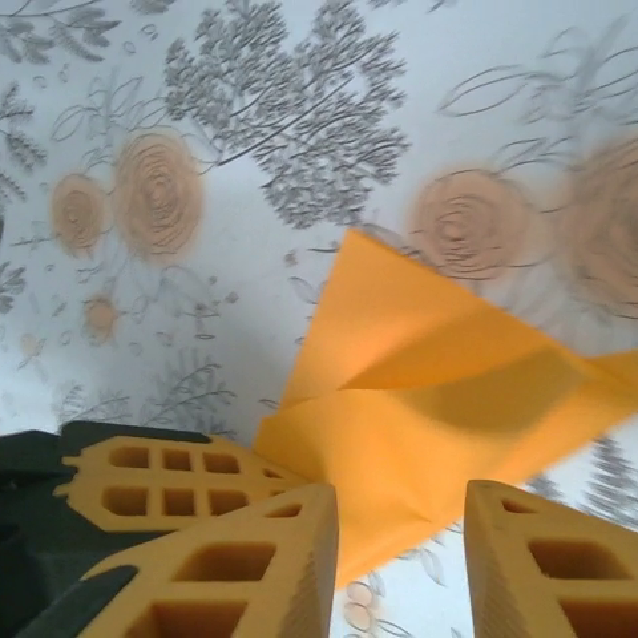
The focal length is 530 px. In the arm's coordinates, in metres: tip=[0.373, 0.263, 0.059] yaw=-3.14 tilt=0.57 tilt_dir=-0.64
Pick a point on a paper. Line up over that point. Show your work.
Paper: pixel (422, 391)
Going straight down, the gripper lands at: (470, 443)
Offset right in the image: about -0.014 m
Offset up in the image: about 0.011 m
Image right, in the arm's axes = (cos(yaw), sin(yaw)) = (cos(-3.14), sin(-3.14)) = (-1.000, -0.002)
Image up, in the arm's axes = (-sin(yaw), cos(yaw)) = (0.002, -1.000)
Move = offset right * image right + offset up * image up = -0.014 * (-1.000, -0.002) + 0.011 * (0.002, -1.000) = (0.014, -0.011) m
Target = tip + move = (0.373, 0.263) + (0.014, -0.011) = (0.387, 0.252) m
Distance to move = sqrt(0.014^2 + (-0.011)^2) = 0.018 m
Lined up before moving (within 0.02 m)? 0.018 < 0.02, so yes
